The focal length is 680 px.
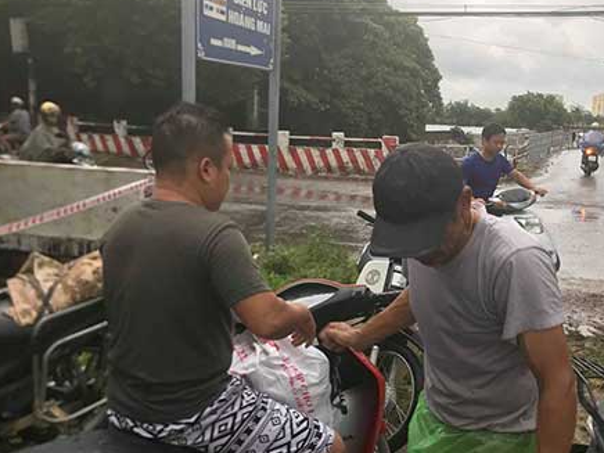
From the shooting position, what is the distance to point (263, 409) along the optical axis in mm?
1999

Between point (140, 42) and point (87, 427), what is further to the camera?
point (140, 42)

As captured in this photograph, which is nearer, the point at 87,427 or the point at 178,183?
the point at 178,183

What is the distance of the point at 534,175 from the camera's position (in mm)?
18735

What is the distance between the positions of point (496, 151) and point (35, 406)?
4.58 meters

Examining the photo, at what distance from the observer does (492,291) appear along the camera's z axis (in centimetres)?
161

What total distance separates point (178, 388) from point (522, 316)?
0.96 m

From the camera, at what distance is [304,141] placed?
794 inches

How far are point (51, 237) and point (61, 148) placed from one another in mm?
2047

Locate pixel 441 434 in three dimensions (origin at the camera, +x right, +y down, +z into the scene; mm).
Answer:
(389, 581, 1845)

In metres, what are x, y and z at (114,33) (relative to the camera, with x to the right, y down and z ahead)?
(-5.36, -5.52, 20.19)

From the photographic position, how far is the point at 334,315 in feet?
8.35

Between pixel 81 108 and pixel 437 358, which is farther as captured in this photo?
pixel 81 108

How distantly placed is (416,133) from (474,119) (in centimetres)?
2465

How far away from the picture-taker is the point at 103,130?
21419 millimetres

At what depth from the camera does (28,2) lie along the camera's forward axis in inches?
818

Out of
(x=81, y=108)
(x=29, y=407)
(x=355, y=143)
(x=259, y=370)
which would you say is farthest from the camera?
(x=81, y=108)

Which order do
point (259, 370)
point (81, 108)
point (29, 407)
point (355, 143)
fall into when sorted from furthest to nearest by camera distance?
point (81, 108)
point (355, 143)
point (29, 407)
point (259, 370)

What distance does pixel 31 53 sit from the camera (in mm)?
19421

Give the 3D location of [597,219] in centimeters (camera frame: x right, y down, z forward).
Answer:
(487, -12, 1082)

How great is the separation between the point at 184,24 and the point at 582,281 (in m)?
4.66

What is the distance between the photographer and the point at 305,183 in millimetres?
14874

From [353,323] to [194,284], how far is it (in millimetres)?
1300
